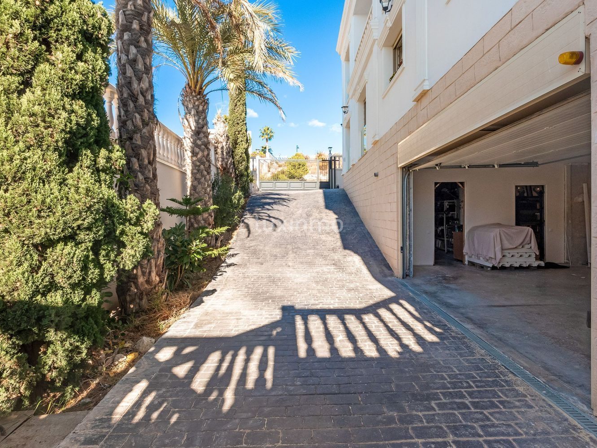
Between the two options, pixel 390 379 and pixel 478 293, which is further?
pixel 478 293

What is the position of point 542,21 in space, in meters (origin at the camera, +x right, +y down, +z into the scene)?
(2.25, -1.86, 2.69)

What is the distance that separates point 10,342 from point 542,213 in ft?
39.1

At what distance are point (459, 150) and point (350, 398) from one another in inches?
167

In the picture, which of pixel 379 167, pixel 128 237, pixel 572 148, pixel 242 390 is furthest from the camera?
pixel 379 167

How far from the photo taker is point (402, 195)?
671 cm

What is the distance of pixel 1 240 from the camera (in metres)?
2.55

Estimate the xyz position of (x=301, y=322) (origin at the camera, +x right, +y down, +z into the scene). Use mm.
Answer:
(41, 1453, 4352)

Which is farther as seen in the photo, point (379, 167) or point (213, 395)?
point (379, 167)

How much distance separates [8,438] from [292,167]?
17491mm

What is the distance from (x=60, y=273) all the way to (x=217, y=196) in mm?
6711

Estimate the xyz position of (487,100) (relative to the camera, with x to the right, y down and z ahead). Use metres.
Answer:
(2.20, -1.44, 3.41)

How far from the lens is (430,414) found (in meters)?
2.42

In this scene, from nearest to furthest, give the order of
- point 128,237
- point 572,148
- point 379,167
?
point 128,237, point 572,148, point 379,167

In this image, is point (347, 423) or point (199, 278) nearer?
point (347, 423)

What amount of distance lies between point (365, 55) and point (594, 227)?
31.7 feet

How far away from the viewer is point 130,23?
453cm

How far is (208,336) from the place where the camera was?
3941 millimetres

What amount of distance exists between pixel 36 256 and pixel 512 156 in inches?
321

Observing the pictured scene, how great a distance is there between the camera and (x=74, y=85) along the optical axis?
9.40 ft

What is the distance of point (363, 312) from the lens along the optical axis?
4735 millimetres

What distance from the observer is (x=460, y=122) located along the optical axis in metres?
4.03

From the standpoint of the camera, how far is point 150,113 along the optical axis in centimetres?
463
